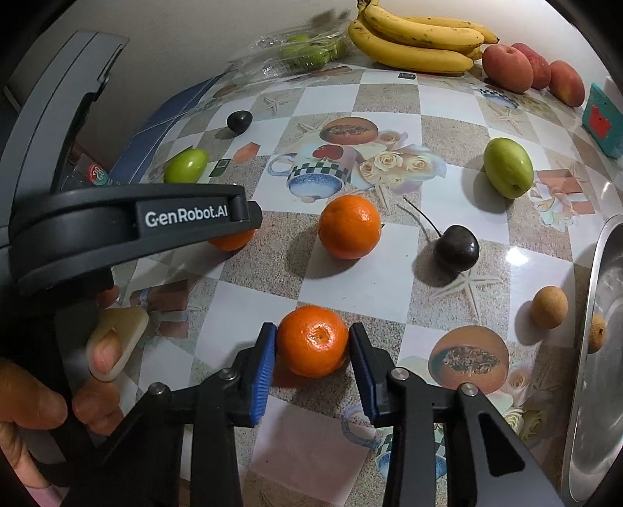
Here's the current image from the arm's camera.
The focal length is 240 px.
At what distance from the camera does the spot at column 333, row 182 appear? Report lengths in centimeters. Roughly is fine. 17 cm.
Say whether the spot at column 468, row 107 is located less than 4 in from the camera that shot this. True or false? False.
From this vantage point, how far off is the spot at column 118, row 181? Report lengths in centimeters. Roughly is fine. 34 cm.
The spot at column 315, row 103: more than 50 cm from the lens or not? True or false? False.
